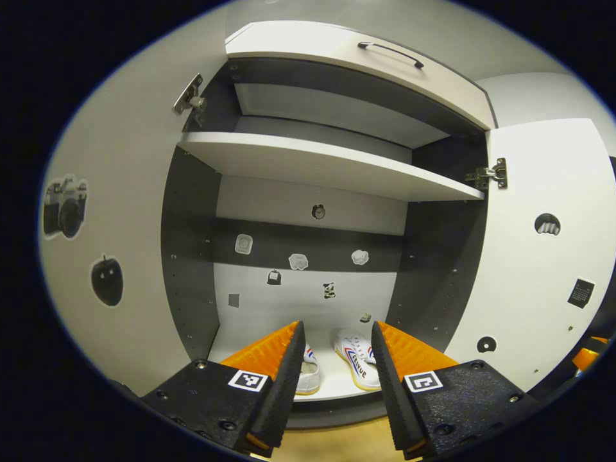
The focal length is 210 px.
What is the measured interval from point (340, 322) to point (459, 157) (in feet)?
1.844

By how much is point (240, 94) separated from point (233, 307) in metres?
0.552

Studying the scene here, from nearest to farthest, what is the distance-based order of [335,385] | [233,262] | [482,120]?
[482,120]
[335,385]
[233,262]

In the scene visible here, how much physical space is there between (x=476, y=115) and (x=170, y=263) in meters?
0.544

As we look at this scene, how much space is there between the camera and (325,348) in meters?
0.426

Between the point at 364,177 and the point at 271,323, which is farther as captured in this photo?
the point at 271,323

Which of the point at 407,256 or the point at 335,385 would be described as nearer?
the point at 335,385

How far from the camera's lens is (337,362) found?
0.369 meters

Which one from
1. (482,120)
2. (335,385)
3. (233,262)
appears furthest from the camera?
(233,262)

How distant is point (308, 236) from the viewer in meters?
0.482

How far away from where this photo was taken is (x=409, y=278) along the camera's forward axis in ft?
1.523

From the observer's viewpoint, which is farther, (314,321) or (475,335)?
(314,321)

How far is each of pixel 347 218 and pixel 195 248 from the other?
34.8 centimetres

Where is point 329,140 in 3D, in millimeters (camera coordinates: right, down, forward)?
(46, -258, 470)

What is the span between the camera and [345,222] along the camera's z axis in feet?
1.615

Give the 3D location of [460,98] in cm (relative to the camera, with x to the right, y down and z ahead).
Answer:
(24.1, -26.2, 20.1)

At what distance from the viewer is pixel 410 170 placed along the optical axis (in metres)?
0.240

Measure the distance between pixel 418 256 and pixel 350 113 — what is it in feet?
1.347

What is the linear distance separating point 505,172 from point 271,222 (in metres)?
0.484

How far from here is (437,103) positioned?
0.217 m

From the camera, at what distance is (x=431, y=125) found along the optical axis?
0.297m

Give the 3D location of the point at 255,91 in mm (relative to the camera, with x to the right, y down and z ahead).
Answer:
(-117, -304, 302)

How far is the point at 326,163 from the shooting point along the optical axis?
265 mm
